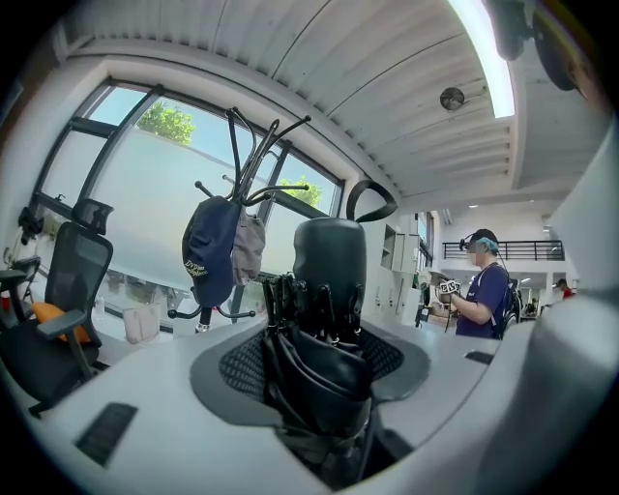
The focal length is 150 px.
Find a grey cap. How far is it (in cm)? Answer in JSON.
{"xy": [250, 238], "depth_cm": 38.8}
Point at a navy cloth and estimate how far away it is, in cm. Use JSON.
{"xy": [211, 227], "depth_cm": 31.8}
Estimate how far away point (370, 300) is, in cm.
118.3
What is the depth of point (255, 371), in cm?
7.5
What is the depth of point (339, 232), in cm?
10.2
